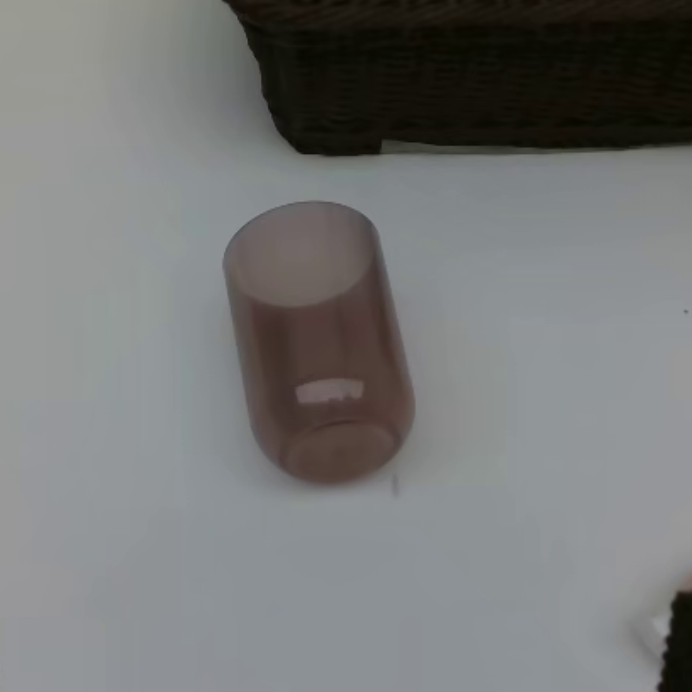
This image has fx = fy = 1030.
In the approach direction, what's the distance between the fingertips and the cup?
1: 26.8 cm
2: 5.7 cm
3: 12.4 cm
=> 1
